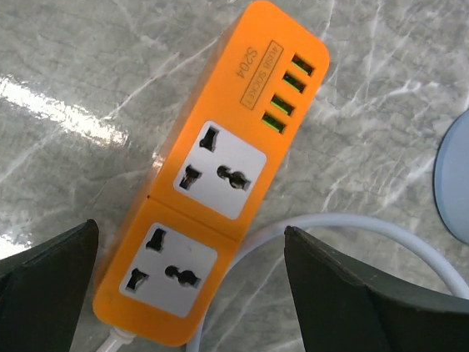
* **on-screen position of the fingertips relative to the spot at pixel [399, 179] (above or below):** below
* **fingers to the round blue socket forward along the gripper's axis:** 6.9 cm
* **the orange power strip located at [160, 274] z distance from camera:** 14.0 cm
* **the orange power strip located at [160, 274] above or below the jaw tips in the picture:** below
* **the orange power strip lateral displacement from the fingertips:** left by 1.2 cm
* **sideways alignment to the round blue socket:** right by 16.7 cm
